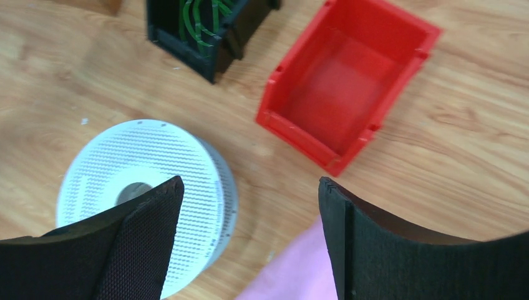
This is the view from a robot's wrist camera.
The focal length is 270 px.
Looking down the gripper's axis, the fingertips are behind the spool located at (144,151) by 4.4 inches.
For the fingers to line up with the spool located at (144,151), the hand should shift 5.0 inches to the left.
